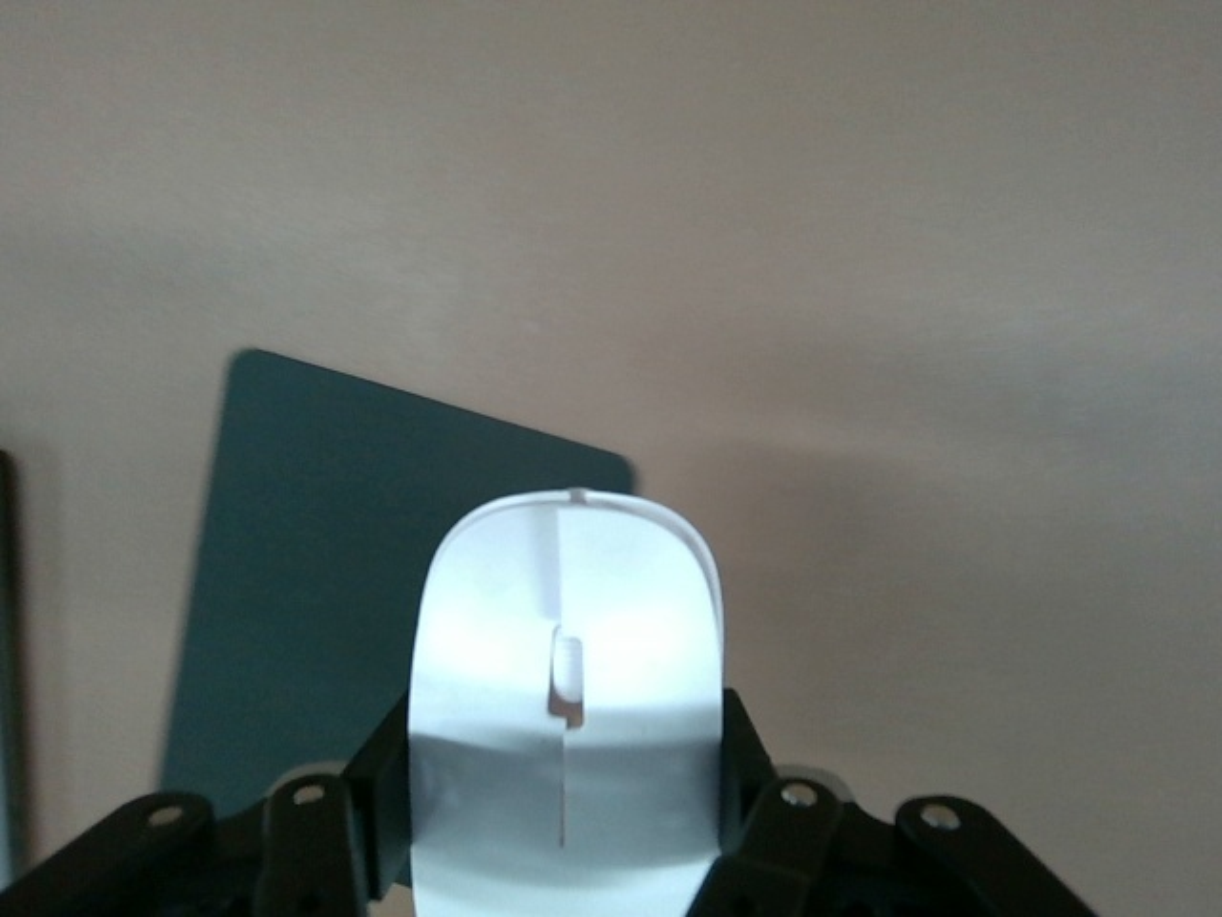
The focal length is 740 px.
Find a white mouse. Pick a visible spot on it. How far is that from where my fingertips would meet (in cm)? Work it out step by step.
Where the fingertips would meet: pixel (570, 746), depth ≈ 16.4 cm
White mouse: pixel (566, 692), depth ≈ 12.5 cm
Forward = object depth - fingertip depth = 12.5 - 16.4 = -3.9 cm
Right of the fingertips ≈ 0.2 cm
Down from the fingertips ≈ -2.4 cm
Distance = √(forward² + right² + down²) = √((-3.9)² + 0.2² + (-2.4)²) = 4.6 cm
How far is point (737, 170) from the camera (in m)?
0.258
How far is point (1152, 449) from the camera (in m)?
0.265
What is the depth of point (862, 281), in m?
0.262
